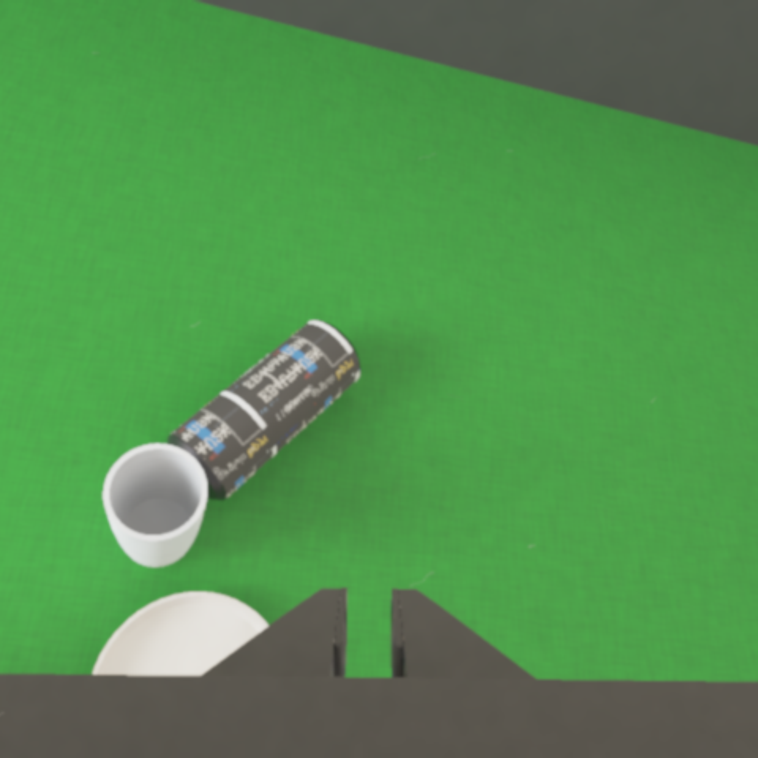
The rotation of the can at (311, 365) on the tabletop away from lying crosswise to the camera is 48°.
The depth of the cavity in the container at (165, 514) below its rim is 0.086 m.
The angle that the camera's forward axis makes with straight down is 30°.
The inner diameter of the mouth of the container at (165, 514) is 0.046 m.
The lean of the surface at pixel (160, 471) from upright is 1°.
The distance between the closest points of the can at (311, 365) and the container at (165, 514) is 0.009 m.
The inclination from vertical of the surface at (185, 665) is 90°.
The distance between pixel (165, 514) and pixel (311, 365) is 0.132 m.
